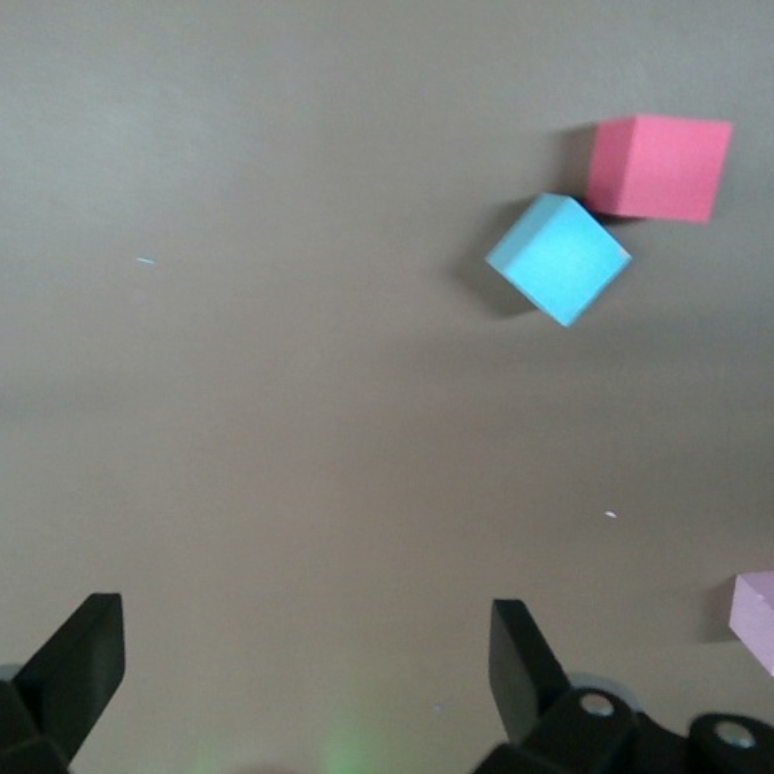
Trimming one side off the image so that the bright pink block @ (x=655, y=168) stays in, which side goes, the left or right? left
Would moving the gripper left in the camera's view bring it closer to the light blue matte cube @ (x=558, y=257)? no
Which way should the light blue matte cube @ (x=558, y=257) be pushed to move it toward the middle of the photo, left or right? left
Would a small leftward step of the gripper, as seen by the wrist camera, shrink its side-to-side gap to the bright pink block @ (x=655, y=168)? no
